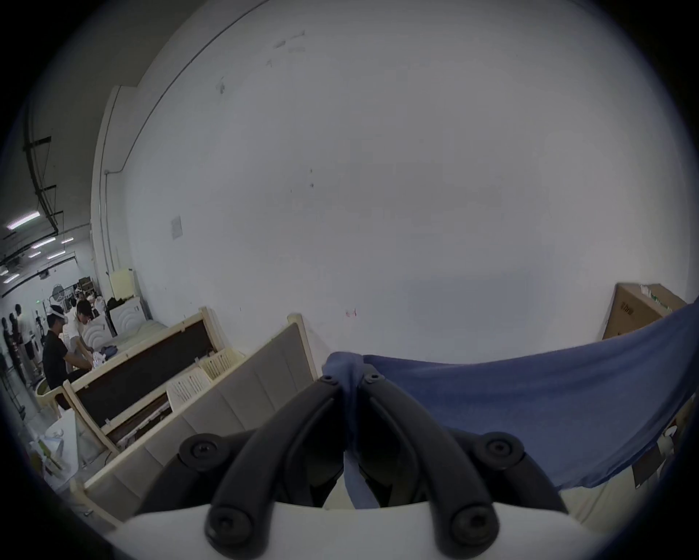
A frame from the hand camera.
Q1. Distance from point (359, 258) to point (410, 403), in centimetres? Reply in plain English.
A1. ~72.2 cm

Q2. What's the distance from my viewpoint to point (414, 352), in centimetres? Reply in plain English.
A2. Maybe 81.8 cm.

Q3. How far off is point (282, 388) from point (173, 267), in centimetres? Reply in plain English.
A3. They're about 149.0 cm apart.

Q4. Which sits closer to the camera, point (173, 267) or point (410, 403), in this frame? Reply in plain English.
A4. Point (410, 403) is the nearer one.

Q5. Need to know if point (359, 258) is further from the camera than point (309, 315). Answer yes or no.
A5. no

